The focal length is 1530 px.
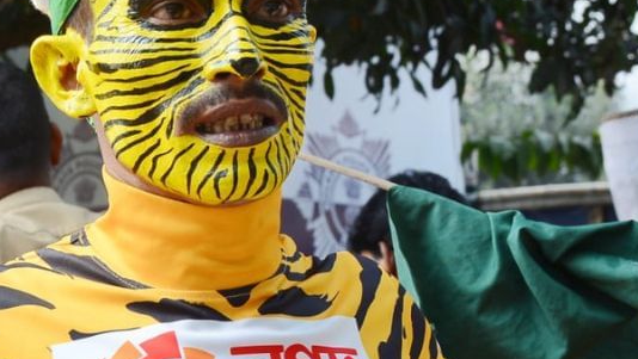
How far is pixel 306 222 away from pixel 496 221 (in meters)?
4.12

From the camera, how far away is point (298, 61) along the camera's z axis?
6.18ft

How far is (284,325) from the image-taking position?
72.4 inches

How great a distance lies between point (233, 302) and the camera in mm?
1834

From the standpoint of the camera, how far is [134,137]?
1817 mm

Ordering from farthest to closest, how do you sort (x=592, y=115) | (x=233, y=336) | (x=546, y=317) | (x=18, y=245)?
(x=592, y=115) → (x=18, y=245) → (x=546, y=317) → (x=233, y=336)

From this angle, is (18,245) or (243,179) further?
(18,245)

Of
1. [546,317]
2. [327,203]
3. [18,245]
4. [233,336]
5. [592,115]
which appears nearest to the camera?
[233,336]

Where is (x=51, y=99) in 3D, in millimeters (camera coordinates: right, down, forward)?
(-347, -104, 1977)

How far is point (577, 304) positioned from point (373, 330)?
0.50m

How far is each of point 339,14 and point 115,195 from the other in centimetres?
392

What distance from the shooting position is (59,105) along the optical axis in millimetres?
1970

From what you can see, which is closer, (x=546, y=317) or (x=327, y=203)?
(x=546, y=317)

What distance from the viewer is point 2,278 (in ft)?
5.89

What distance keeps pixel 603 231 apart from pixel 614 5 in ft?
14.3

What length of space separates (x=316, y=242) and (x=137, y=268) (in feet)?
15.5

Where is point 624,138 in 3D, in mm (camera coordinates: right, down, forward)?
(574, -77, 2921)

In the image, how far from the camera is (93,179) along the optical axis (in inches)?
229

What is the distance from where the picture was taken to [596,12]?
6844 mm

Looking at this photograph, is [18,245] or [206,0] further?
[18,245]

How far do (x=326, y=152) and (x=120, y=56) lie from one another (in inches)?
198

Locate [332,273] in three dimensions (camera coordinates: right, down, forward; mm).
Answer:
(17, 120, 1963)

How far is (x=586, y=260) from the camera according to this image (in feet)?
7.58
